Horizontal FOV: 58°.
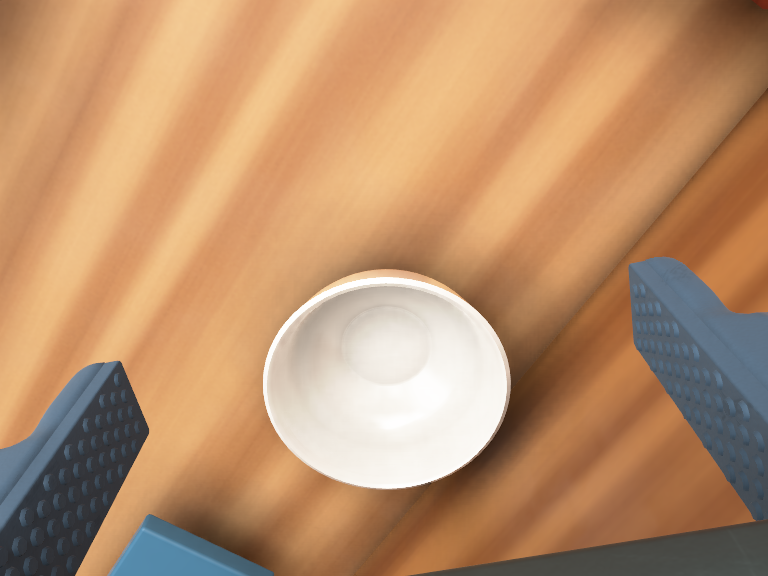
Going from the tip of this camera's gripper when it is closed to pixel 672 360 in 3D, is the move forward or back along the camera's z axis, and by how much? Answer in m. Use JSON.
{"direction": "back", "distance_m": 0.026}

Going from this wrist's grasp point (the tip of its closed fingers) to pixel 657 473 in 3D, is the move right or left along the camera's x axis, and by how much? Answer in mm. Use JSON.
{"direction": "right", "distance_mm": 95}

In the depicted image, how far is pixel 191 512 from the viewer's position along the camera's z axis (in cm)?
39.6

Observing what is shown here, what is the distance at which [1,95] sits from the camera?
30.2cm

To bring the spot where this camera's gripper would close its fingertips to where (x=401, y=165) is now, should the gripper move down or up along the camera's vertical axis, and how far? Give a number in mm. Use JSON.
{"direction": "up", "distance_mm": 70}

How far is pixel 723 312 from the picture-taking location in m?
0.117

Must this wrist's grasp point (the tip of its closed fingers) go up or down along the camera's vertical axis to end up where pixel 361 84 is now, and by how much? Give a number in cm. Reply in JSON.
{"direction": "up", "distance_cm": 10.3}

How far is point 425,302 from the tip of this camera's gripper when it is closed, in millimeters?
177

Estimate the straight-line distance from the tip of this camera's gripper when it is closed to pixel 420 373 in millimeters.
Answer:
201

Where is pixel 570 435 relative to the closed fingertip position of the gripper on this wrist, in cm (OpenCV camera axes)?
(8.1, 4.8, 13.9)

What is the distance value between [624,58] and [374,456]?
215 millimetres

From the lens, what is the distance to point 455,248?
33.0cm

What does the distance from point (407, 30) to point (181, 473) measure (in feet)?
0.862

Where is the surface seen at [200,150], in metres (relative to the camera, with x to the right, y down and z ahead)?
(-0.083, -0.062, 0.312)

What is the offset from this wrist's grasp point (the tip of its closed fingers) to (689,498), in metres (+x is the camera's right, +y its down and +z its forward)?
(0.098, 0.052, 0.065)

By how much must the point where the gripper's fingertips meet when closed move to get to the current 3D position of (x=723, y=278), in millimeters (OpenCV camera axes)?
(129, -18, 106)

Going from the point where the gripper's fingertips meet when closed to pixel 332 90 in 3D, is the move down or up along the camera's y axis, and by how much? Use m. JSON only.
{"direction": "up", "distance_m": 0.100}

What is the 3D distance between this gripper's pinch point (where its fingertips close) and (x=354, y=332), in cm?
18.9

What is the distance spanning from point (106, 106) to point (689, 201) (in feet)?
0.857

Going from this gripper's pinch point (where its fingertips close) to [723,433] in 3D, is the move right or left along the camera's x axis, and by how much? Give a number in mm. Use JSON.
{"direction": "right", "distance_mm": 55}
